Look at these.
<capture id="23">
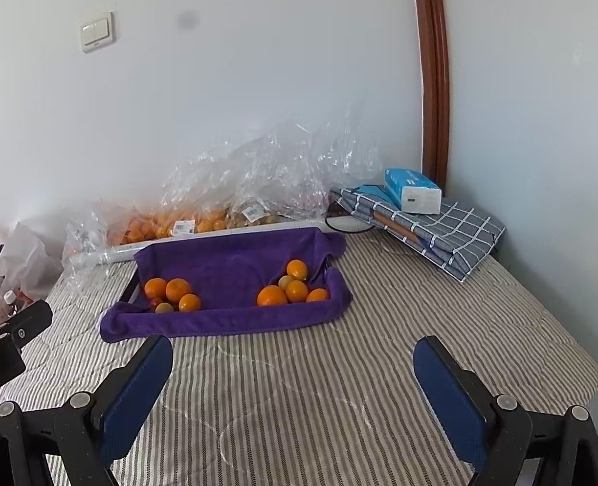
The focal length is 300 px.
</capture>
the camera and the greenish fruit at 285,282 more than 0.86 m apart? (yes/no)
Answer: No
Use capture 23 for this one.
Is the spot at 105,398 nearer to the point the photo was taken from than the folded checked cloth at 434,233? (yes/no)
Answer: Yes
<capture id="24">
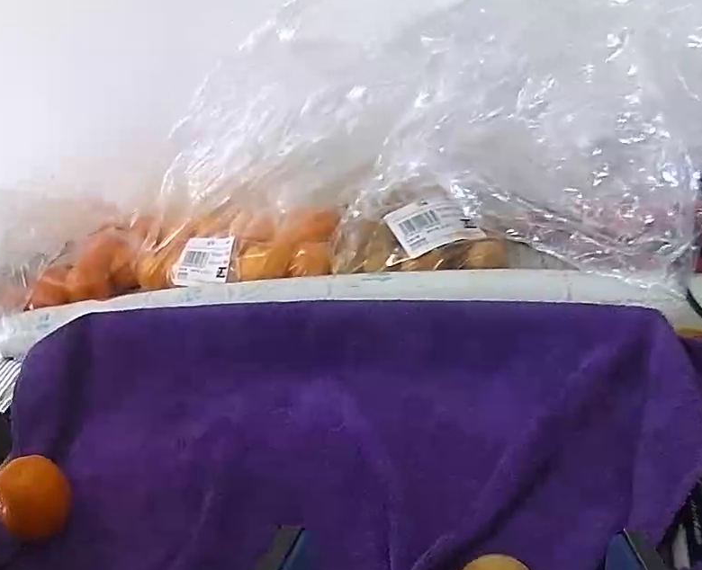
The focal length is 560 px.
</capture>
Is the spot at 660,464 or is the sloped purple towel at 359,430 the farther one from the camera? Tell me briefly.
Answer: It would be the sloped purple towel at 359,430.
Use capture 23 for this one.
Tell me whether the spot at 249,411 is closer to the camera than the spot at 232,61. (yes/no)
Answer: Yes
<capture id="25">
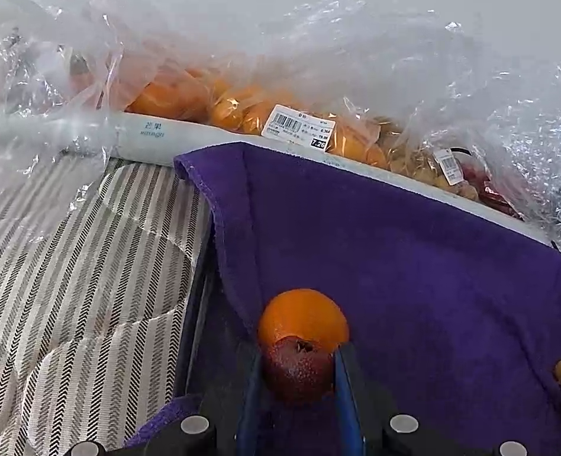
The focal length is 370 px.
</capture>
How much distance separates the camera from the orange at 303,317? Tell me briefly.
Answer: Roughly 0.144 m from the viewpoint.
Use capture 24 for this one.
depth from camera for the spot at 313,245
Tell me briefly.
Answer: About 0.358 m from the camera.
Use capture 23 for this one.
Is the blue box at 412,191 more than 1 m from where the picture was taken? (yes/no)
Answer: No
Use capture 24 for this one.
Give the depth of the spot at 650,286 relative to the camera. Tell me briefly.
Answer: Estimated at 0.237 m.
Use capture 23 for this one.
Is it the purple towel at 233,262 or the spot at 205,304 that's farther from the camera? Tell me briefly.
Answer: The purple towel at 233,262 is the more distant one.
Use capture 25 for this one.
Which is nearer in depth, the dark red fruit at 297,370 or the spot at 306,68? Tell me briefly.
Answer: The dark red fruit at 297,370, by the look of it.
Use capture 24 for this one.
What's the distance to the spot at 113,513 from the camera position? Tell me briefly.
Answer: I'd say 0.220 m.
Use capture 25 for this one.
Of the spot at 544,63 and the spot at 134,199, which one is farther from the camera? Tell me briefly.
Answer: My answer is the spot at 544,63.
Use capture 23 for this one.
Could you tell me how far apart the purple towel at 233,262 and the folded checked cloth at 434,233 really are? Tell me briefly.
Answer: About 0.348 m.
